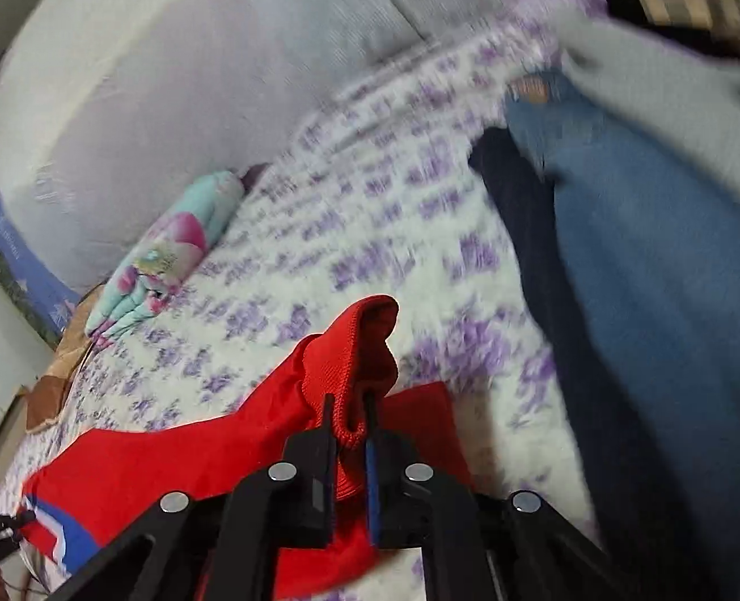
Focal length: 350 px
(1) Find the distance between the dark garment at (x=545, y=270) and the camera.
Solution: 14.4 centimeters.
(2) What depth does the camera see the point at (x=457, y=134) at?
Solution: 41.1 centimeters.
(3) Estimate the distance between the camera and the point at (x=588, y=419).
Solution: 9.7 centimeters.
